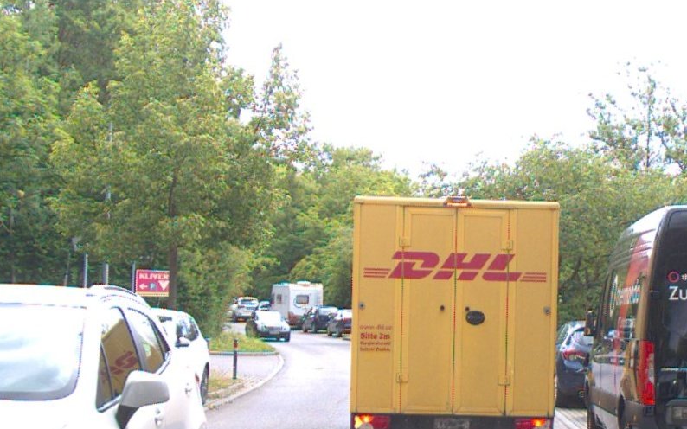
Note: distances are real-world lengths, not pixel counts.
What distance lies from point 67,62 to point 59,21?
21.6ft

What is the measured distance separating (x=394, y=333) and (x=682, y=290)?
9.41 ft

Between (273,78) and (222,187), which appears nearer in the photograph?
(222,187)

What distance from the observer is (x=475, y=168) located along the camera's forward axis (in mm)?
37952

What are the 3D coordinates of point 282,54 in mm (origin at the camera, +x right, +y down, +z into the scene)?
(-1143, -2925, 27405)

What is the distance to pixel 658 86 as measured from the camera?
64.4m

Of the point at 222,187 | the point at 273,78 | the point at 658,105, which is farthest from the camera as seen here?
the point at 658,105

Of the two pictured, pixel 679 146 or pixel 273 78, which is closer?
pixel 273 78

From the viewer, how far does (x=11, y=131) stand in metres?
36.1

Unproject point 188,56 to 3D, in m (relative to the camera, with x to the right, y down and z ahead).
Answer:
(-2.80, -2.72, 26.25)

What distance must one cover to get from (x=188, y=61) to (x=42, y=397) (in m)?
19.6

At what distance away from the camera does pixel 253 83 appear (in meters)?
26.1

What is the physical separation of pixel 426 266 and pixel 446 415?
1.41 m

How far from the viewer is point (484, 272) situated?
13.8m

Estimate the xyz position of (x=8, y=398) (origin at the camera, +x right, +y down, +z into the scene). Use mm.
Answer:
(-1580, 834, 6786)

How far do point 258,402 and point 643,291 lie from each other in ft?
41.1

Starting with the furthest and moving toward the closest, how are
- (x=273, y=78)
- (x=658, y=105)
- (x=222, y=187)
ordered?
(x=658, y=105) → (x=273, y=78) → (x=222, y=187)

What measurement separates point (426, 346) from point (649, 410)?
230 centimetres

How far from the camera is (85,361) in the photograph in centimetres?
786

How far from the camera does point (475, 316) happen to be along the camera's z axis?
13.7 meters

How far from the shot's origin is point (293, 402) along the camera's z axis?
2481 centimetres

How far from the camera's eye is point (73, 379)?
313 inches
